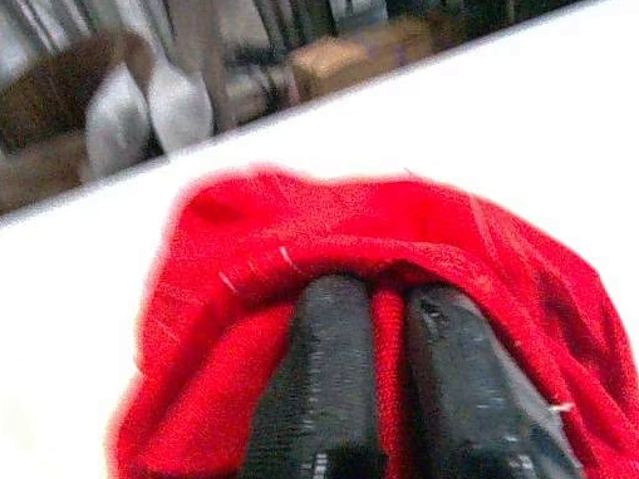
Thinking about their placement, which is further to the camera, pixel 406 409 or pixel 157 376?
pixel 157 376

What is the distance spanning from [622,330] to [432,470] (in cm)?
8.9

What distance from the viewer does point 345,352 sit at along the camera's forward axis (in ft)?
0.220

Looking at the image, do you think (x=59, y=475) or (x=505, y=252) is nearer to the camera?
(x=505, y=252)

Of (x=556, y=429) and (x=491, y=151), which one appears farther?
(x=491, y=151)

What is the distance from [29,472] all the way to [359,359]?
30.2 cm

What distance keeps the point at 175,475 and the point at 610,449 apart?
3.25 inches

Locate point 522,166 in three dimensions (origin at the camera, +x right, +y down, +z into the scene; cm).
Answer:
(19.2, -6.9, 47.3)

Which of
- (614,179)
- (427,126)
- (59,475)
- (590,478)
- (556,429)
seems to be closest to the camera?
(556,429)

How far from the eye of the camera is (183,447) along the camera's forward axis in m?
0.088

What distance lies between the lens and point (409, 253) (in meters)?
0.084

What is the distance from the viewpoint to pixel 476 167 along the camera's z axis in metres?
0.491

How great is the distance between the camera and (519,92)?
614 millimetres

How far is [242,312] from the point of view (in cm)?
9.6

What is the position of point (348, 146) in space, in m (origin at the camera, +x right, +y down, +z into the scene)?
(0.034, -0.110, 0.602)

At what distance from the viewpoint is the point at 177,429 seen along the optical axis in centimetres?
9.0

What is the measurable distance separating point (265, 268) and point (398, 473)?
4.2cm

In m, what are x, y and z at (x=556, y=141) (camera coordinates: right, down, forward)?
(0.236, -0.098, 0.497)

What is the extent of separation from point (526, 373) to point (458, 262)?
2.0 cm

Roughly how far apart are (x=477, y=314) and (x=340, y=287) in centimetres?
2.2

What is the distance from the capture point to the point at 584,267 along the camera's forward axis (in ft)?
0.427

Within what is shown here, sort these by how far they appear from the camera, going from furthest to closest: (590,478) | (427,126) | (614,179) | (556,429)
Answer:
(427,126)
(614,179)
(590,478)
(556,429)

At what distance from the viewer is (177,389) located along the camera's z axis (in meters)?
0.101
